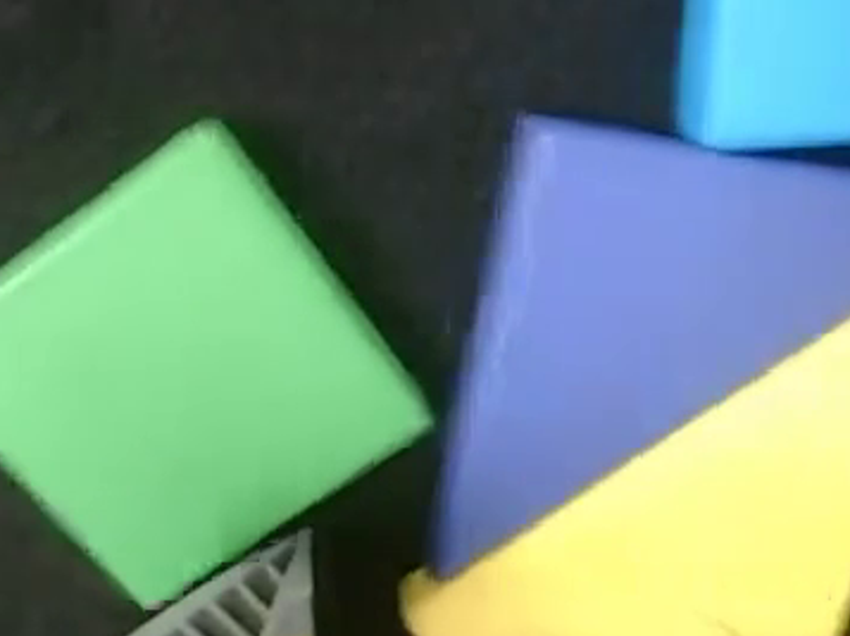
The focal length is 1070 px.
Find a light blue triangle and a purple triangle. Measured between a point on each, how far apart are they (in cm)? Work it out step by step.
Light blue triangle: at (829, 17), depth ~ 9.6 cm
Purple triangle: at (648, 318), depth ~ 10.5 cm
Gap across the image ~ 3.0 cm
Depth gap = 10.5 - 9.6 = 0.9 cm
Distance = sqrt(gap across the image**2 + depth gap**2) = sqrt(3.0**2 + 0.9**2) = 3.1 cm
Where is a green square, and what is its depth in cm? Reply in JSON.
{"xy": [165, 363], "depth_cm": 10.1}
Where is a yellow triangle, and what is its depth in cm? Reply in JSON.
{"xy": [701, 622], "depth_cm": 11.4}
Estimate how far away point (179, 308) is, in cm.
10.0
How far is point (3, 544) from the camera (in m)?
0.12
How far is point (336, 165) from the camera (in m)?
0.10
